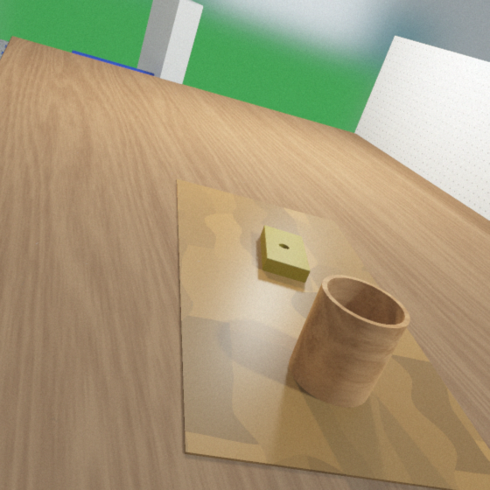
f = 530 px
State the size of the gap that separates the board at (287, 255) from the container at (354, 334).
around 13 cm
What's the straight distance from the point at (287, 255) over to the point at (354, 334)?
around 22 cm
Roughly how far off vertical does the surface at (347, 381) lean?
around 1°
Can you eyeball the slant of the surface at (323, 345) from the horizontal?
around 89°
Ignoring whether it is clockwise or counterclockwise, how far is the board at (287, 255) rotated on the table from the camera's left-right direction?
around 90°
